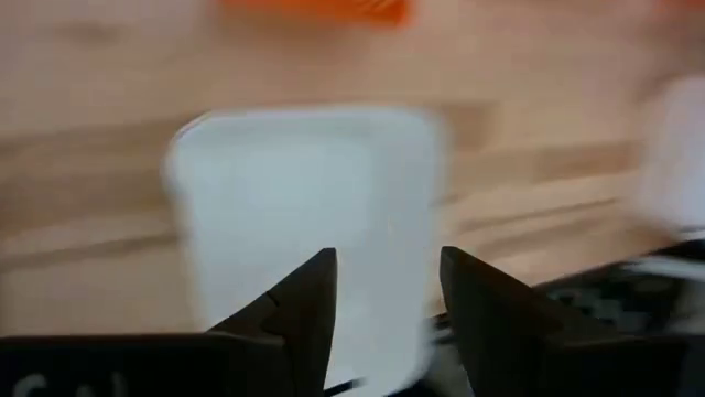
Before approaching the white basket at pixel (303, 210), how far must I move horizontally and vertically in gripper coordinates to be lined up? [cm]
left by 5.6 cm, down by 5.6 cm
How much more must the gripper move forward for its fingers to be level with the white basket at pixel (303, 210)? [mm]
191 mm
